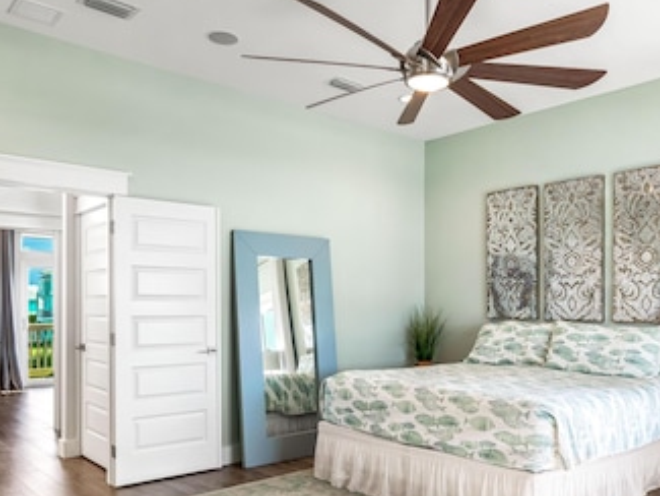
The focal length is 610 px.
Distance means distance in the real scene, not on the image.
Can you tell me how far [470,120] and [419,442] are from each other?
3.49 m

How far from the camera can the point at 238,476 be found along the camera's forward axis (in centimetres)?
482

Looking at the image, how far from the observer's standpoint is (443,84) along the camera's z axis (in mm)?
3048

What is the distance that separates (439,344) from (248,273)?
2.30 meters

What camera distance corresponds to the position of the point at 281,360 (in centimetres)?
550

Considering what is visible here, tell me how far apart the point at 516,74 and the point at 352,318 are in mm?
3500

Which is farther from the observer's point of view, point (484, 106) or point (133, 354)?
point (133, 354)

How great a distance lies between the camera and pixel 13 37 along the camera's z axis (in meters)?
4.53

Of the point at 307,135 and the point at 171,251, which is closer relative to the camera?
the point at 171,251

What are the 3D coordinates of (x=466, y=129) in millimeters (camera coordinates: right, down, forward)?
(1437, -1225, 6352)

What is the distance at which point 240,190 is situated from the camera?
217 inches

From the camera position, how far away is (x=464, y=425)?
3.50m

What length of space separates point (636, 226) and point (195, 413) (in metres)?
3.91

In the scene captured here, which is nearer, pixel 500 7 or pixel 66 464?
pixel 500 7

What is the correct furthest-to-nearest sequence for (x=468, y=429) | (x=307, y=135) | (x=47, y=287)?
1. (x=47, y=287)
2. (x=307, y=135)
3. (x=468, y=429)

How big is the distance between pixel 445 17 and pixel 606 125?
3.06 meters

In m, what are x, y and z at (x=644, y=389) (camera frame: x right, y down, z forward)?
(2.17, 0.97, 3.89)

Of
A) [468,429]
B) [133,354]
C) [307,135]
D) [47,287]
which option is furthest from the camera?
[47,287]

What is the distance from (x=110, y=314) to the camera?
15.8ft

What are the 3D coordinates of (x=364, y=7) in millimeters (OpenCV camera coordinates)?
(235, -1459, 3898)

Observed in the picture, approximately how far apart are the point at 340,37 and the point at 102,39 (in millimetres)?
1676

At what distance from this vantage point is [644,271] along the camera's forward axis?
467cm

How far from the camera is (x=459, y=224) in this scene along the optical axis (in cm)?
642
